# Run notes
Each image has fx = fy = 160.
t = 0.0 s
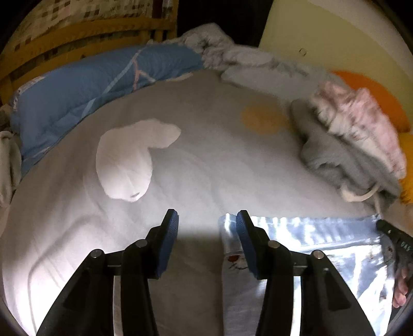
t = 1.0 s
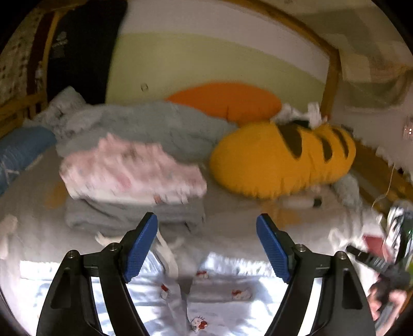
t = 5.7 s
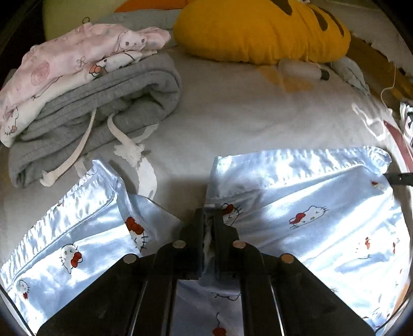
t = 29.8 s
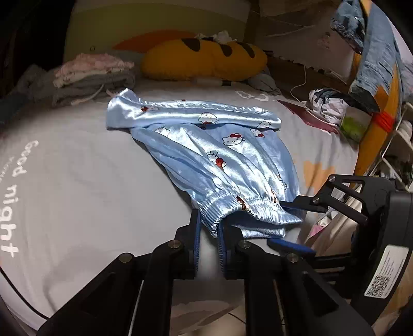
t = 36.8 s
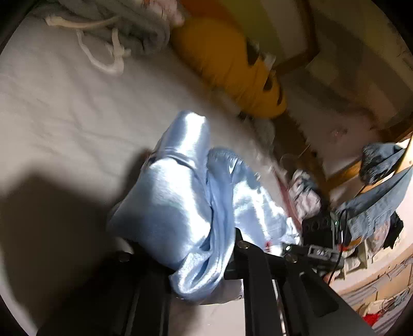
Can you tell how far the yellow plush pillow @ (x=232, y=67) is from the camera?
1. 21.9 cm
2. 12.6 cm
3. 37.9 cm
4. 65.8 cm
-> 3.
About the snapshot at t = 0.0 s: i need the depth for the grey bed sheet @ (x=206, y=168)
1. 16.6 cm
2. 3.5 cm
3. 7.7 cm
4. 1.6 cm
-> 1.
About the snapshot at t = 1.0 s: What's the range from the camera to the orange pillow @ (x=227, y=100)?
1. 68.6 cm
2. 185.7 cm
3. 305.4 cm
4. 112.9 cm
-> 1.
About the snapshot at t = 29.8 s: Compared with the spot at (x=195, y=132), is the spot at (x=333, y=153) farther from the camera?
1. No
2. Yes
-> 2.
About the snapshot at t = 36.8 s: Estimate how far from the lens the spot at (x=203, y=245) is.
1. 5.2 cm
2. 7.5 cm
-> 2.
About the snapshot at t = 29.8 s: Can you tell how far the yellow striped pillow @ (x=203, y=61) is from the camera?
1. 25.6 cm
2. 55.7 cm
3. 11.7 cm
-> 2.
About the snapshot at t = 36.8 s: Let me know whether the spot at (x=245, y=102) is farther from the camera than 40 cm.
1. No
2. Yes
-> 2.
